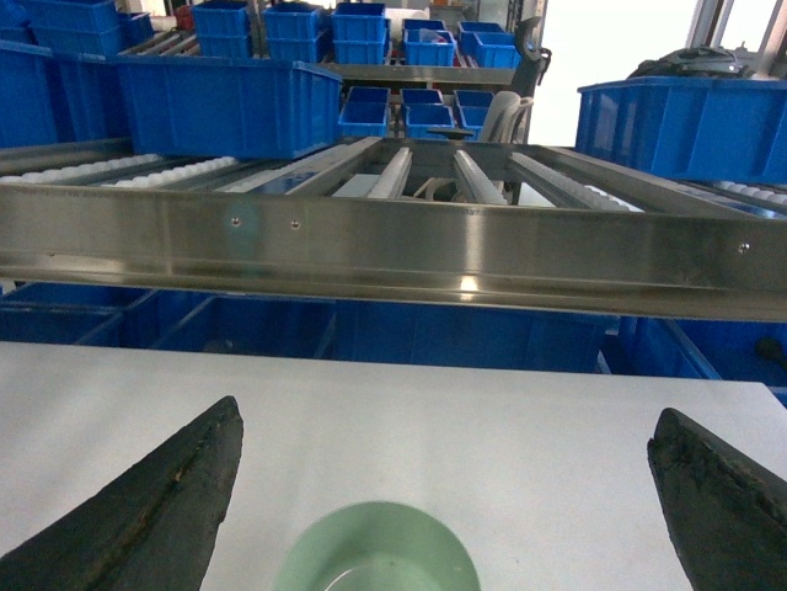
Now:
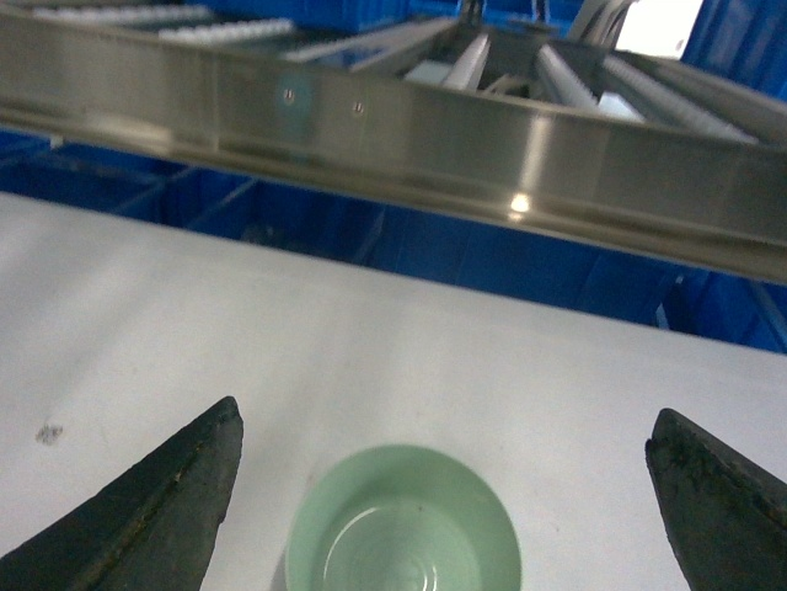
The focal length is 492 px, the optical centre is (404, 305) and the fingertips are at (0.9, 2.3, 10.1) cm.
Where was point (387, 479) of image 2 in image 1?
[358, 540]
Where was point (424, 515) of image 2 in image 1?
[397, 569]
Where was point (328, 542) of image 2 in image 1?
out of view
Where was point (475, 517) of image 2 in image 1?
[441, 562]
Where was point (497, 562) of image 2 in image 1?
out of view
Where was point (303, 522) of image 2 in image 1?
[282, 586]
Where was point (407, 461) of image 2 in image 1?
[373, 518]
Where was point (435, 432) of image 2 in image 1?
[397, 493]
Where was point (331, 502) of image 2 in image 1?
[308, 568]
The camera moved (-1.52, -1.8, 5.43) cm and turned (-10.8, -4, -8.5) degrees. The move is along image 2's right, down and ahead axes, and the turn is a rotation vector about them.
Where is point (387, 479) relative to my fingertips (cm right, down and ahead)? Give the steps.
Match in image 1: (358, 540)
Lens distortion: small
Without the rotation = (358, 540) rotated by (10.8, 4, 8.5) degrees = (369, 428)
Parallax in y = 428 - 479 = -51 px
Pixels from centre = 428 - 305 = 123 px
Depth = (focal length · move down - pixels from centre · move ahead) / parallax = (492 · (-1.8) - 123 · 5.43) / (-51) = (-885.6 - 667.89) / (-51) = -1553.49 / (-51) = 30.5 cm
Right of the camera = (x - centre x) · depth / focal length = (387 - 404) · 30.5 / 492 = -1.1 cm
Down from the camera = (y - centre y) · depth / focal length = (479 - 305) · 30.5 / 492 = 10.8 cm
Offset = (right, down, depth) - fingertips = (-1.1, 10.8, 30.5) - (0.9, 2.3, 10.1) = (-2.0, 8.5, 20.4) cm
If I closed now, would that point be between the fingertips? no
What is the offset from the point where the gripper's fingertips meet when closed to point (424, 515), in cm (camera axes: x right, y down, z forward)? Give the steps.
Match in image 1: (397, 569)
Lens distortion: small
Without the rotation = (397, 569) rotated by (10.8, 4, 8.5) degrees = (401, 458)
Parallax in y = 458 - 515 = -57 px
Pixels from centre = 458 - 305 = 153 px
Depth = (focal length · move down - pixels from centre · move ahead) / parallax = (492 · (-1.8) - 153 · 5.43) / (-57) = (-885.6 - 830.79) / (-57) = -1716.39 / (-57) = 30.1 cm
Right of the camera = (x - centre x) · depth / focal length = (424 - 404) · 30.1 / 492 = 1.2 cm
Down from the camera = (y - centre y) · depth / focal length = (515 - 305) · 30.1 / 492 = 12.8 cm
Offset = (right, down, depth) - fingertips = (1.2, 12.8, 30.1) - (0.9, 2.3, 10.1) = (0.3, 10.5, 20.0) cm
If I closed now, would that point be between the fingertips? no
